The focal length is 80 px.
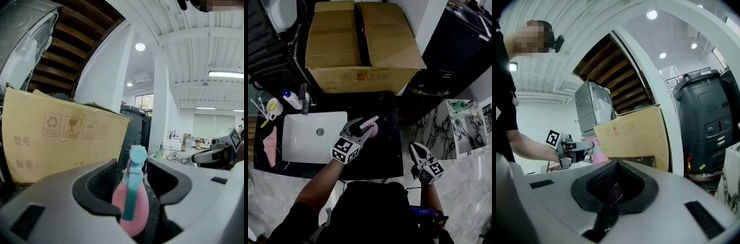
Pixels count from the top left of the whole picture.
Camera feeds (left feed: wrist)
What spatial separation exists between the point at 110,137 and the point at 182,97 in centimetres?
436.6

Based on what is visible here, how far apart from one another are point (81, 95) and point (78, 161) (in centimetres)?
144.6

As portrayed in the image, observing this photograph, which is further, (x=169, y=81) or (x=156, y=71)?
(x=169, y=81)

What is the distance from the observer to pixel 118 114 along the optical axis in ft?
1.176

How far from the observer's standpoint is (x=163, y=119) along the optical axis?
1101 millimetres

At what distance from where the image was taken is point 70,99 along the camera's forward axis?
100.3 cm

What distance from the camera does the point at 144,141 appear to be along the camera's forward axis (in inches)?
57.91

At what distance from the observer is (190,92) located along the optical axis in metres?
2.489

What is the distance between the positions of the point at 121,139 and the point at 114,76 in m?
0.590

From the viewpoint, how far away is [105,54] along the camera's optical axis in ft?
3.258

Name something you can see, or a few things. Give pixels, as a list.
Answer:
- spray bottle (139, 214)

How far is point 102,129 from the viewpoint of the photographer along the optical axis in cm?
30.6

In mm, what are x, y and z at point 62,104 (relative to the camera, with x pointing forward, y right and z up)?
(197, -176, 49)

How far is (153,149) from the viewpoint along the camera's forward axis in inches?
45.62

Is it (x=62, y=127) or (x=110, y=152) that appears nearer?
(x=62, y=127)

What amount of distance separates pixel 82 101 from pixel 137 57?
7.336ft

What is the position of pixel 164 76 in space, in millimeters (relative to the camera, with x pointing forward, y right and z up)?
(1142, 760, 843)

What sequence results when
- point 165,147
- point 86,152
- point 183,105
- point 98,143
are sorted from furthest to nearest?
point 183,105
point 165,147
point 98,143
point 86,152
